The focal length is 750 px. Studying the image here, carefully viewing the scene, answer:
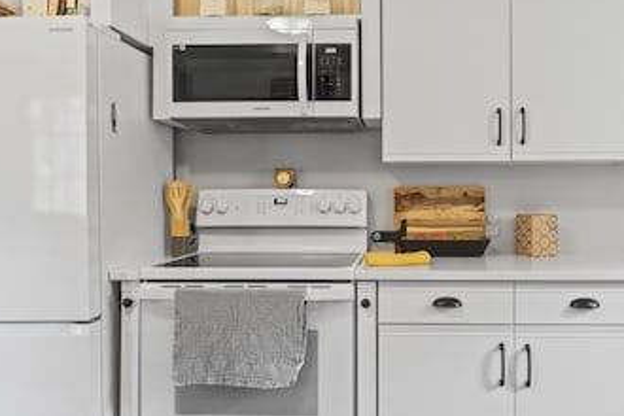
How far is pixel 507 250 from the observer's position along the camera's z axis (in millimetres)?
3203

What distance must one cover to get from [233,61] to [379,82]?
1.86 feet

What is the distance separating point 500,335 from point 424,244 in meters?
0.61

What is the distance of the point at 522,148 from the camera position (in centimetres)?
288

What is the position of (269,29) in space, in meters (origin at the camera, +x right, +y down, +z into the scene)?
(-0.16, -0.69, 2.92)

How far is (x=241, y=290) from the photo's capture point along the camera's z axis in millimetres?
2580

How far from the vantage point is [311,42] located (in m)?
2.90

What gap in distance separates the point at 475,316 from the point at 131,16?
1.64 m

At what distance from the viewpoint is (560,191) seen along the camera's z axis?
3.17 m

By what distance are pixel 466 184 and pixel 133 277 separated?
4.69 feet

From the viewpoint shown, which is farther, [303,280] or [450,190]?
[450,190]

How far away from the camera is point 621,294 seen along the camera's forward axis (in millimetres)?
2483

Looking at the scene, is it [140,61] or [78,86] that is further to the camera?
[140,61]

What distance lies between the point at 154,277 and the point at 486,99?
1405 millimetres

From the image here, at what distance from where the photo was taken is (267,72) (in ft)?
9.56

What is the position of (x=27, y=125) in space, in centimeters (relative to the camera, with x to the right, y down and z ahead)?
(-89, -26, 249)

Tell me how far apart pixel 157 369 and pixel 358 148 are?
124 centimetres

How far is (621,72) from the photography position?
2.80 meters

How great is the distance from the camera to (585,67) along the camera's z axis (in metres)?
2.83

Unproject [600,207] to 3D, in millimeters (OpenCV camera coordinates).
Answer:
(1249, -3, 3153)

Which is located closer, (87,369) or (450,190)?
(87,369)
